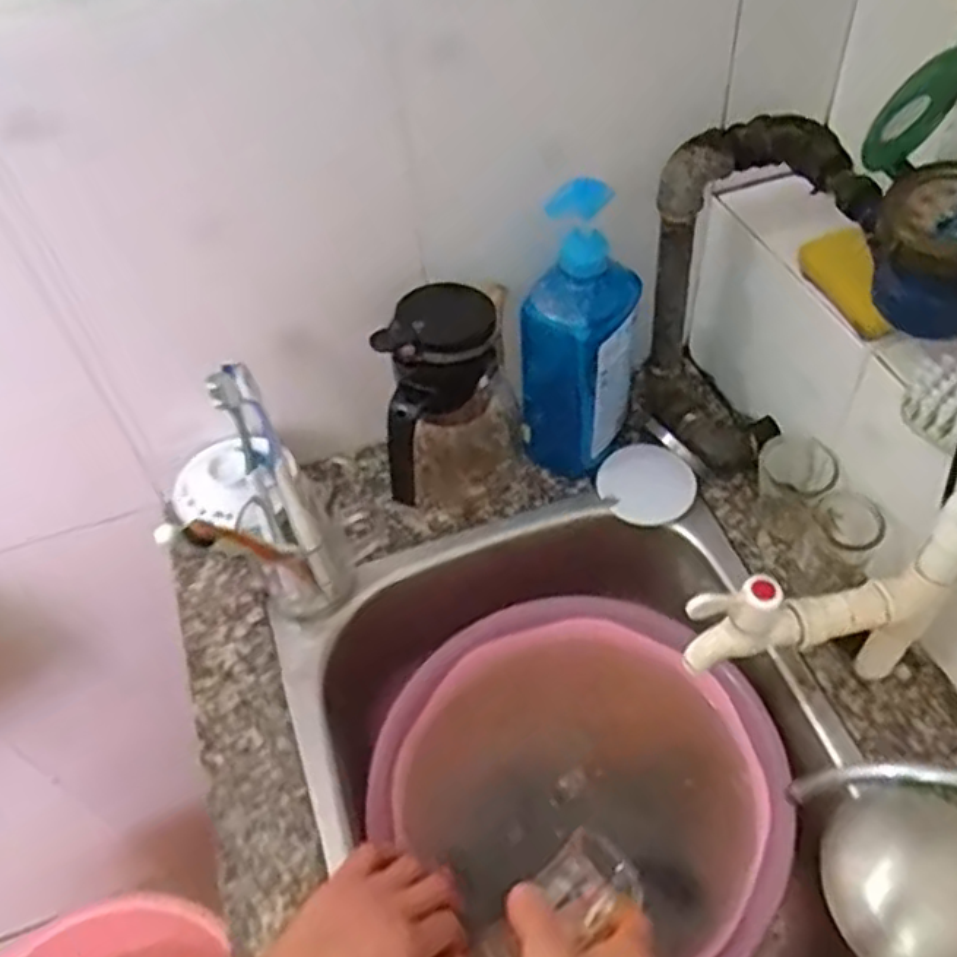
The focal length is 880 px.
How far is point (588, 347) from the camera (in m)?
0.669
